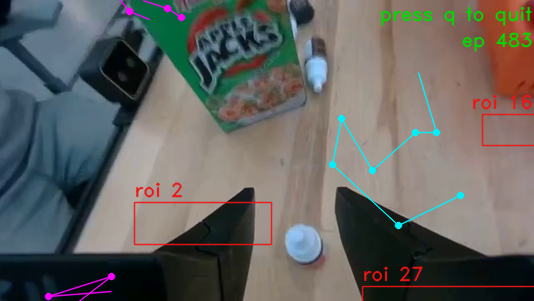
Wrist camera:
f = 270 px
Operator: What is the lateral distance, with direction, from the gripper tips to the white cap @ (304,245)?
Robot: The left-right offset of the white cap @ (304,245) with respect to the end effector is 0.6cm to the right.
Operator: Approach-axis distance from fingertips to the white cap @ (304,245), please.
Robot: The remaining forward travel before the fingers are even with the white cap @ (304,245) is 1.1cm.
